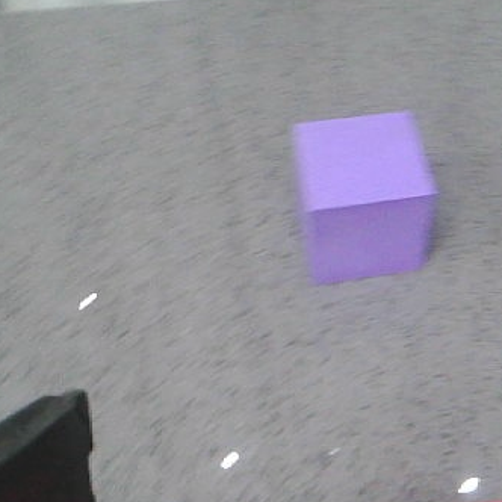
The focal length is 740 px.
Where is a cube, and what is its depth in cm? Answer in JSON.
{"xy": [366, 188], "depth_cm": 35.6}
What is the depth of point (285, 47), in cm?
52.1
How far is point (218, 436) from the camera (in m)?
0.342
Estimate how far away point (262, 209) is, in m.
0.428
